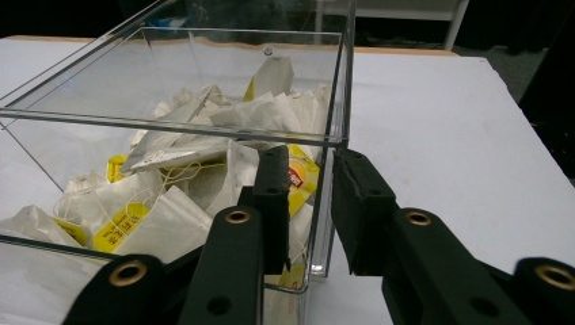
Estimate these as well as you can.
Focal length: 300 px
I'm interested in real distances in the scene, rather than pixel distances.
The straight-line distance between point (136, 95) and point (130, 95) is 0.6 cm.
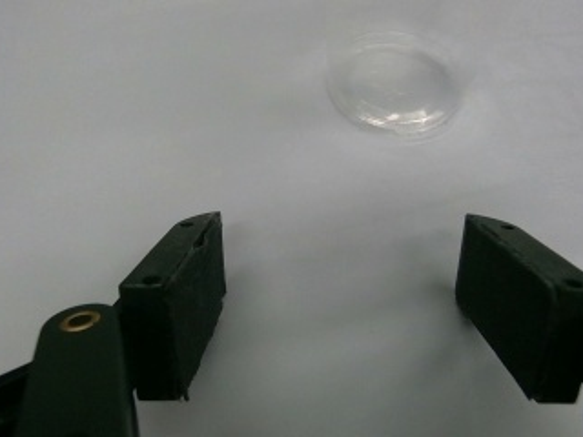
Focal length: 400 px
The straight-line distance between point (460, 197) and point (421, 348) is 5.0 cm.
